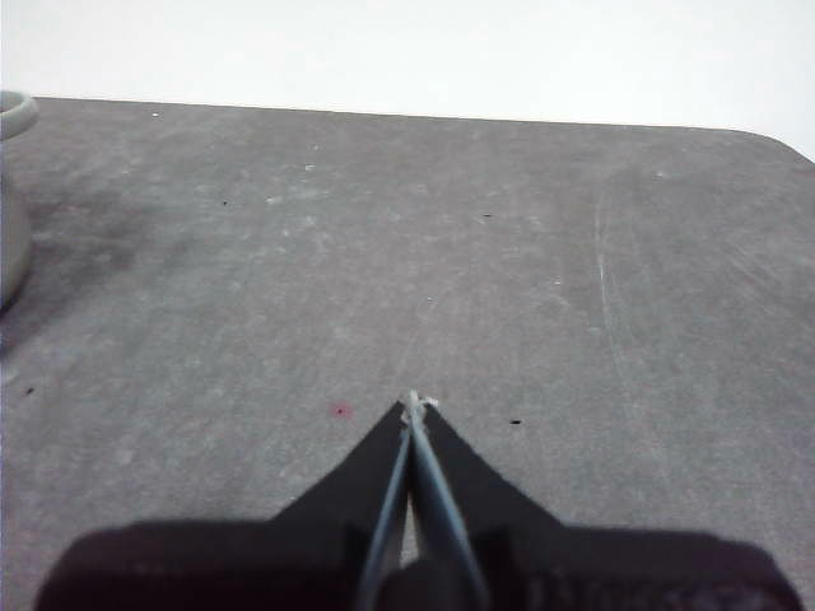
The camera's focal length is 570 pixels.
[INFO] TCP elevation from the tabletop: 12 centimetres
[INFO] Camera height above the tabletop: 21 centimetres
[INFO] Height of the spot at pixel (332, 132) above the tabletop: 0 centimetres
